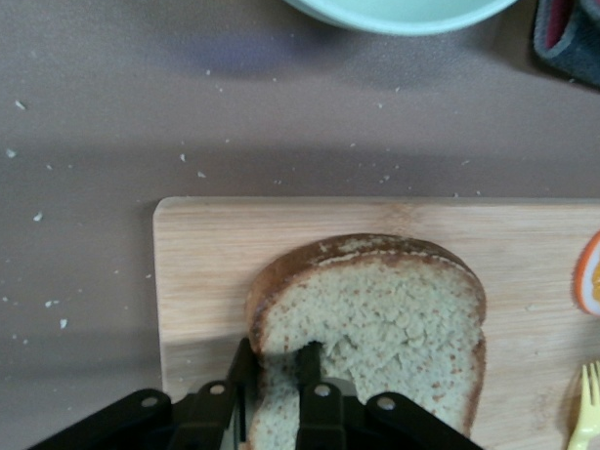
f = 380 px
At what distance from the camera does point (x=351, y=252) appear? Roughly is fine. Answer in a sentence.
The estimated depth of point (x=351, y=252) from the camera is 0.14 meters.
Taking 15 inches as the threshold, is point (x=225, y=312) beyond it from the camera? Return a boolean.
False
